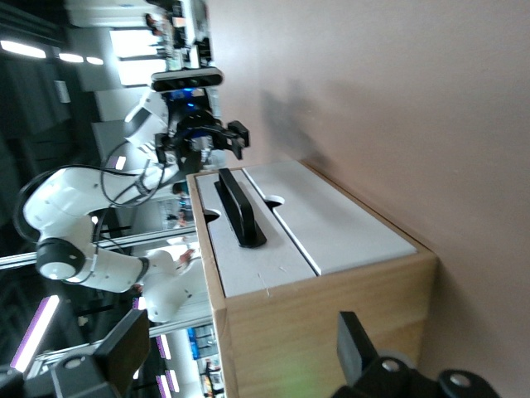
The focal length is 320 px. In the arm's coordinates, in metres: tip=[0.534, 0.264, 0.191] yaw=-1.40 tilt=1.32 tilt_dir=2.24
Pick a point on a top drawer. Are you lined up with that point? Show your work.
Top drawer: pixel (277, 236)
Spot straight below the gripper: (522, 242)
Gap right in the picture ≈ -0.137 m
Gap up in the picture ≈ -0.076 m
Picture right, in the arm's axes = (cos(yaw), sin(yaw)) = (cos(-1.40), sin(-1.40)) = (0.170, -0.985)
Picture up, in the arm's axes = (-sin(yaw), cos(yaw)) = (0.985, 0.170)
Move = gap right * picture right + gap up * picture up = -0.137 * (0.170, -0.985) + (-0.076) * (0.985, 0.170) = (-0.098, 0.122) m
Target = tip + move = (0.534, 0.264) + (-0.098, 0.122) = (0.436, 0.386) m
Distance to move = sqrt((-0.098)^2 + 0.122^2) = 0.156 m
Lined up (within 0.02 m)? 0.156 >= 0.02, so no
